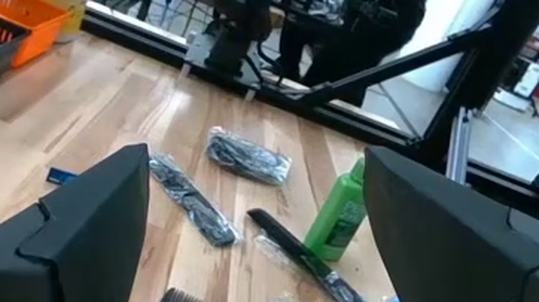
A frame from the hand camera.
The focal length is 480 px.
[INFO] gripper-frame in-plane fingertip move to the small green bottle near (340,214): right 4 inches, down 7 inches
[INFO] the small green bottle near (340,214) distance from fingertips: 13 inches
